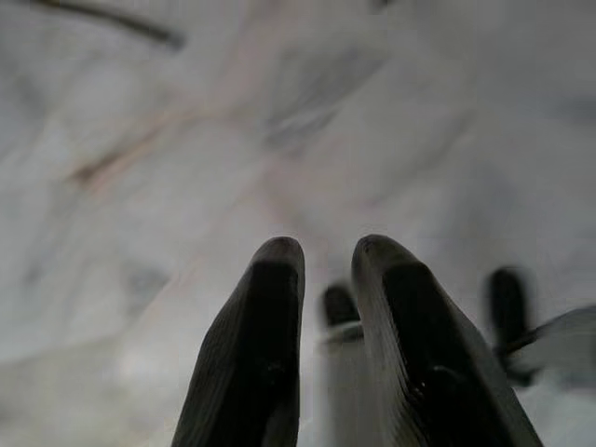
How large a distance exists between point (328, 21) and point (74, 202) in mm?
615

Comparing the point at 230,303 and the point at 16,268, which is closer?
the point at 230,303

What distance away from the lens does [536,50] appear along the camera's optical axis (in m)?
0.76

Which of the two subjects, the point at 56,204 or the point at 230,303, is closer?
the point at 230,303

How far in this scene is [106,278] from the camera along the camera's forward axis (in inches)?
28.93

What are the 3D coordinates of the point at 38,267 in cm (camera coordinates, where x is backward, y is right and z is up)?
(-75.3, -52.7, -9.0)

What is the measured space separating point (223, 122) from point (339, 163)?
239mm

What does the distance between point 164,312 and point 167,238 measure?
13.8cm

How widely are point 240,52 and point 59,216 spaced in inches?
19.18

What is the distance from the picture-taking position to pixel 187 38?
2.455 ft

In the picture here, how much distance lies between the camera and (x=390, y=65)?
28.90 inches

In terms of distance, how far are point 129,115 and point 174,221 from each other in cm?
23.4

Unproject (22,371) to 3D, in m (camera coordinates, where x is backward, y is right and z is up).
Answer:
(-0.754, -0.559, -0.297)

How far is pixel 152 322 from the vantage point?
71.2 centimetres

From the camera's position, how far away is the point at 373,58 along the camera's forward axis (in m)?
0.73

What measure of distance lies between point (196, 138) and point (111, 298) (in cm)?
35.3

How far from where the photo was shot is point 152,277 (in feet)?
2.36

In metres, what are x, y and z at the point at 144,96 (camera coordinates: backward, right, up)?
(-0.748, -0.311, 0.251)

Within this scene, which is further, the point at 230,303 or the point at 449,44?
the point at 449,44

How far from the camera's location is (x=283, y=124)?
72.2cm

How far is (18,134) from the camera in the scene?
2.511 feet
